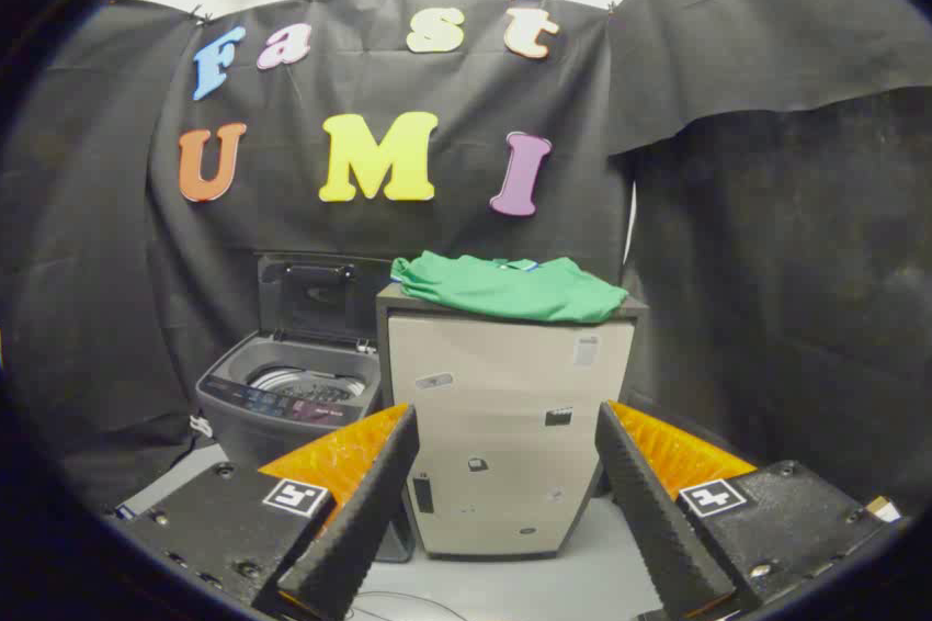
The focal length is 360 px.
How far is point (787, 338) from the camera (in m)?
0.516
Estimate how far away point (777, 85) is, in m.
0.383
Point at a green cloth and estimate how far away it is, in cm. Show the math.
Pixel: (515, 290)
Edge pixels: (401, 282), (626, 293)
Apparent span = √((626 − 401)² + (293 − 282)²) = 225 px
Actual span ≈ 33.8 cm
Distance from the camera = focal length × actual span / apparent span = 360 × 33.8 / 225 = 54.1 cm
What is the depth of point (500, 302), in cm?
48.0
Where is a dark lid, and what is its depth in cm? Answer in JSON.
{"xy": [320, 290], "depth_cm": 71.5}
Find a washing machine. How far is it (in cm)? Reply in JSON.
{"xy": [291, 385], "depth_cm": 66.1}
